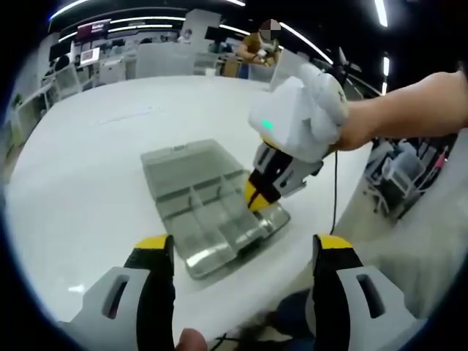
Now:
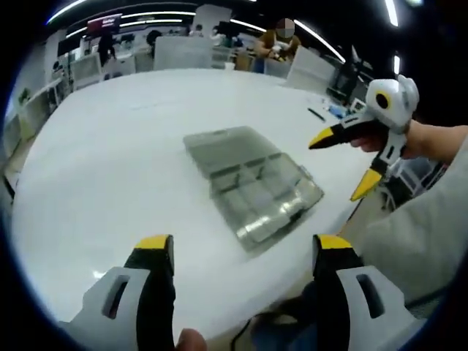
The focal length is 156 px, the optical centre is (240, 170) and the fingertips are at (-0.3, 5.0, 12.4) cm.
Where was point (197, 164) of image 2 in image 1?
[150, 184]
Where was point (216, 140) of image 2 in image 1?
[175, 156]
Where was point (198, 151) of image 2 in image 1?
[154, 170]
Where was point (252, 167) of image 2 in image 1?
[206, 187]
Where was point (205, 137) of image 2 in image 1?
[164, 153]
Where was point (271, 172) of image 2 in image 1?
[228, 194]
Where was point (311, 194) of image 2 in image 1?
[275, 217]
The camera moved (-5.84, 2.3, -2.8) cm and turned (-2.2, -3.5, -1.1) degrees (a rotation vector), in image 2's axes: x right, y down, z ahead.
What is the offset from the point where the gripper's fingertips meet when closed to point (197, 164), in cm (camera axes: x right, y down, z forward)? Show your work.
Match in image 1: (150, 184)
Lens distortion: too large to triangulate
Estimated depth ≈ 24.5 cm
Right of the camera ≈ -7.1 cm
Down from the camera ≈ -1.0 cm
Offset = (right, down, depth) − fingertips = (-7.1, -1.0, 24.5) − (-0.3, 5.0, 12.4) = (-6.8, -6.0, 12.1) cm
Between the fingers? no
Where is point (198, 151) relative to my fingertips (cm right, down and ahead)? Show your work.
Match in image 1: (154, 170)
Lens distortion: too large to triangulate
Estimated depth ≈ 28.3 cm
Right of the camera ≈ -7.9 cm
Down from the camera ≈ -3.5 cm
Offset = (right, down, depth) − fingertips = (-7.9, -3.5, 28.3) − (-0.3, 5.0, 12.4) = (-7.6, -8.5, 15.9) cm
Between the fingers? no
